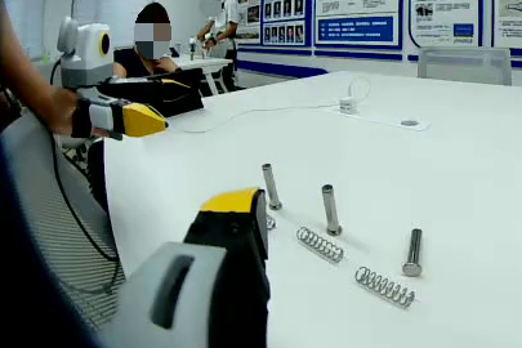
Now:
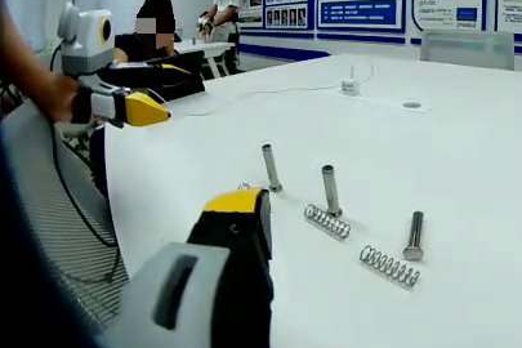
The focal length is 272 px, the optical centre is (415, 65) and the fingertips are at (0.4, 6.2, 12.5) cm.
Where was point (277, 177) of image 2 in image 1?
[277, 196]
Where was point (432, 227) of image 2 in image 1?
[430, 244]
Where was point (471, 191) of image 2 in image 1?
[468, 207]
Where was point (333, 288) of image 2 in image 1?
[330, 306]
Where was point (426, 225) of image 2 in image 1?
[425, 241]
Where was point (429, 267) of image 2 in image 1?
[428, 282]
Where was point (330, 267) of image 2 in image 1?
[324, 288]
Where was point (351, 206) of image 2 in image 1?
[349, 225]
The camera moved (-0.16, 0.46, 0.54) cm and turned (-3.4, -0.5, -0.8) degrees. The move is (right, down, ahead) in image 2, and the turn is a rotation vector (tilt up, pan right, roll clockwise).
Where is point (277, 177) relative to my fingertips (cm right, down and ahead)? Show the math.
Same point in image 1: (277, 196)
Lens distortion: too large to triangulate
Depth ~ 27.2 cm
Right of the camera ~ -16.3 cm
Down from the camera ~ 13.1 cm
Offset = (right, down, depth) - fingertips = (-16.3, 13.1, 27.2) - (0.4, 6.2, 12.5) = (-16.7, 6.9, 14.7) cm
Would the fingertips close on that exact spot? no
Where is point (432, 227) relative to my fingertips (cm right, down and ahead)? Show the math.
Same point in image 1: (430, 244)
Lens distortion: too large to triangulate
Depth ~ 23.2 cm
Right of the camera ~ 1.6 cm
Down from the camera ~ 15.8 cm
Offset = (right, down, depth) - fingertips = (1.6, 15.8, 23.2) - (0.4, 6.2, 12.5) = (1.2, 9.6, 10.7) cm
Would the fingertips close on that exact spot? no
